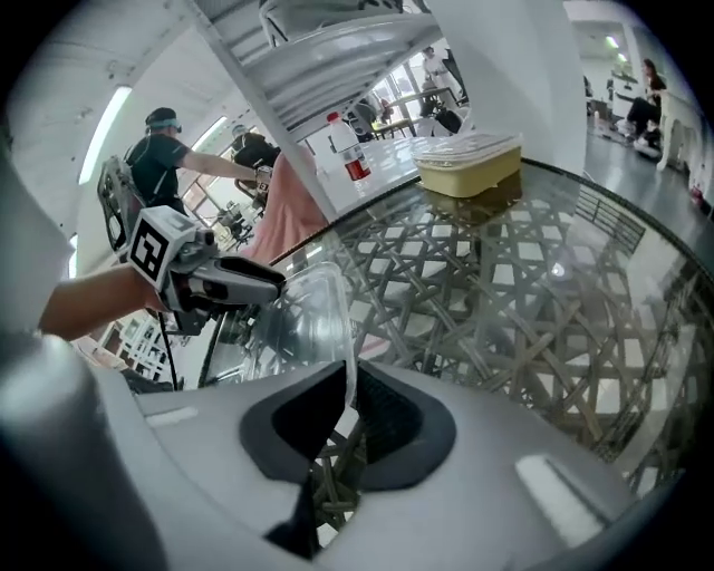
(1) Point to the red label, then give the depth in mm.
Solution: (356, 170), 442 millimetres
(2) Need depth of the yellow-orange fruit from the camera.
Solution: no yellow-orange fruit in view
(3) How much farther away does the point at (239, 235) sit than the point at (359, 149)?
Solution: 3969 millimetres
